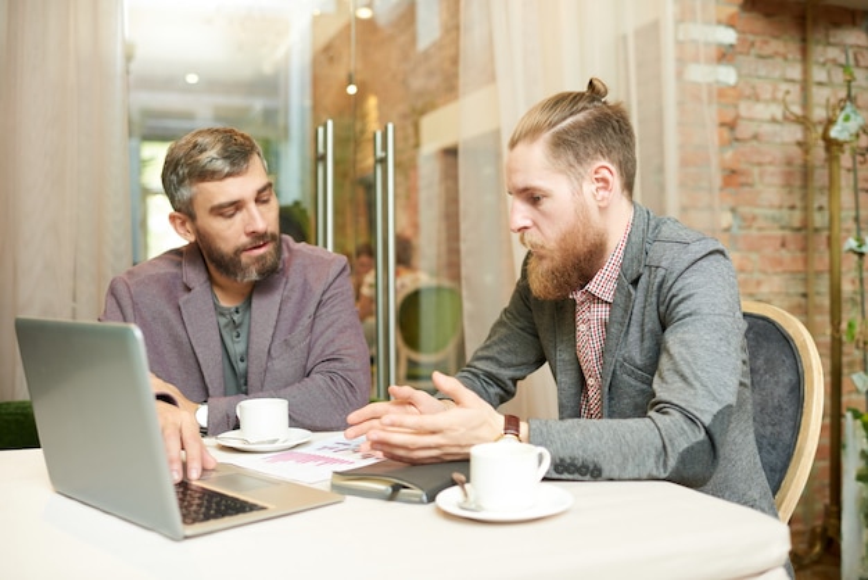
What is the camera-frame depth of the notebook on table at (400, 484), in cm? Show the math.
Edges: (332, 474), (468, 476)
Real size across the line of sight ≈ 16.9 cm
Size in pixels = √((468 - 332)² + (476 - 474)²) = 136 px
Focal length ≈ 860 px
Depth = focal length × real size / size in pixels = 860 × 16.9 / 136 = 106.9 cm
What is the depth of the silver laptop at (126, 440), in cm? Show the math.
Edges: (16, 318), (262, 521)
Real size across the line of sight ≈ 35.0 cm
Size in pixels = √((262 - 16)² + (521 - 318)²) = 319 px
Depth = focal length × real size / size in pixels = 860 × 35.0 / 319 = 94.4 cm
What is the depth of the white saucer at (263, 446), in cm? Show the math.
Edges: (216, 442), (311, 439)
Real size across the line of sight ≈ 15.6 cm
Size in pixels = √((311 - 216)² + (442 - 439)²) = 95 px
Depth = focal length × real size / size in pixels = 860 × 15.6 / 95 = 141.2 cm
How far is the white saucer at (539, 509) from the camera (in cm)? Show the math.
Edges: (435, 506), (575, 501)
Real size across the line of sight ≈ 15.6 cm
Size in pixels = √((575 - 435)² + (506 - 501)²) = 140 px
Depth = focal length × real size / size in pixels = 860 × 15.6 / 140 = 95.8 cm
